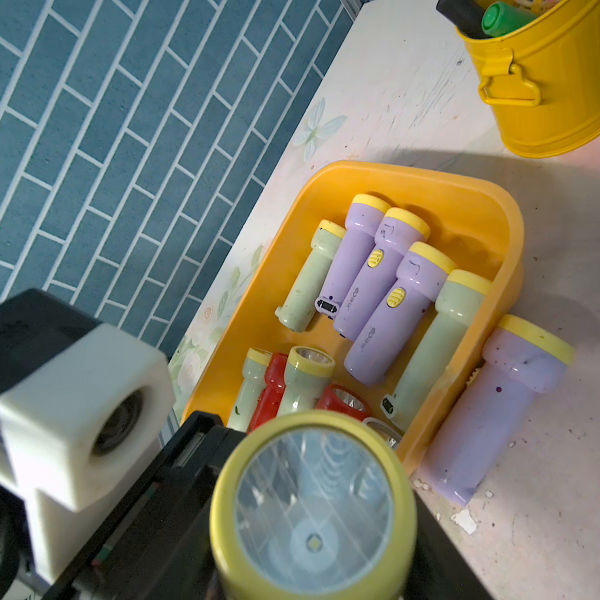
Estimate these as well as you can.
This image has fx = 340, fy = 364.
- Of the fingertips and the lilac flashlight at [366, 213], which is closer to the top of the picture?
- the lilac flashlight at [366, 213]
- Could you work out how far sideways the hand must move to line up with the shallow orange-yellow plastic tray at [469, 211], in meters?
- right 0.126 m
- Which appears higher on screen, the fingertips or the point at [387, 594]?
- the fingertips
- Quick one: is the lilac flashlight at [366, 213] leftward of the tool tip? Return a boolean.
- false
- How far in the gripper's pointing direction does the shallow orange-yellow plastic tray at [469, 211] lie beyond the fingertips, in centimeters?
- 20.6 cm
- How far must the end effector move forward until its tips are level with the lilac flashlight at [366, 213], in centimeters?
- 27.3 cm
